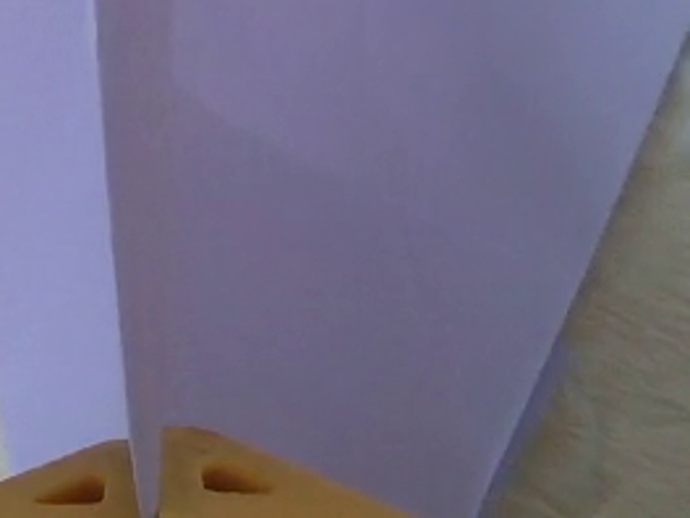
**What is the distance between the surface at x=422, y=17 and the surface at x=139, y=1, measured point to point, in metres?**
~0.04 metres

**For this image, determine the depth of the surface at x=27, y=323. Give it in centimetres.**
The surface at x=27, y=323 sits about 13 centimetres away.

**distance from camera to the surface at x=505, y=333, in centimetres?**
11 centimetres.

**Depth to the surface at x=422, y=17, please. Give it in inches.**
The surface at x=422, y=17 sits about 4 inches away.

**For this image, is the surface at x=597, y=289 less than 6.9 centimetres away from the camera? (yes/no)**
No

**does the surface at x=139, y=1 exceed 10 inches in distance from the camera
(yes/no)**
No

